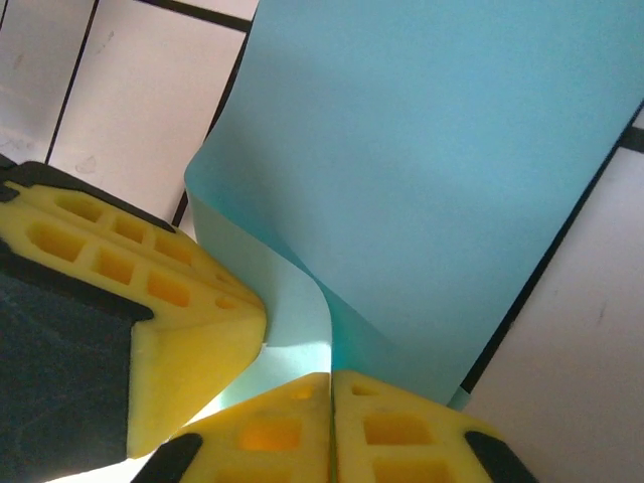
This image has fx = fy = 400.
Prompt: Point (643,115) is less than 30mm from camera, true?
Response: nope

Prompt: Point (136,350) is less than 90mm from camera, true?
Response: yep

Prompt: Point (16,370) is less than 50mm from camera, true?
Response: nope

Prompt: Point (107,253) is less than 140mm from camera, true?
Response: yep

